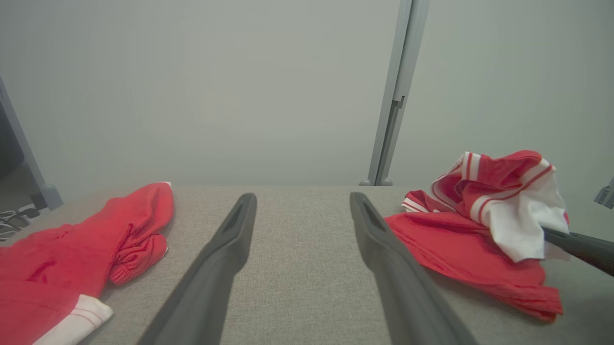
Find out if the spot at pixel 388,281 is farther than 3 cm from the camera
=> yes
Checking: how far is the spot at pixel 273,234 from my camera right now? Use a full sentence.
=> From the viewpoint of this photo, the spot at pixel 273,234 is 28.8 cm away.
Camera-to-spot at pixel 289,26 range? Use a full sentence.
=> The distance between the lens and the spot at pixel 289,26 is 53.8 cm.
distance camera the spot at pixel 212,100
Use a full sentence.
=> Along the camera's viewing axis, the spot at pixel 212,100 is 58.7 cm out.
Please estimate how far the spot at pixel 212,100 lies from the spot at pixel 75,310. Use a full sentence.
=> The Euclidean distance from the spot at pixel 212,100 to the spot at pixel 75,310 measures 51.7 cm.
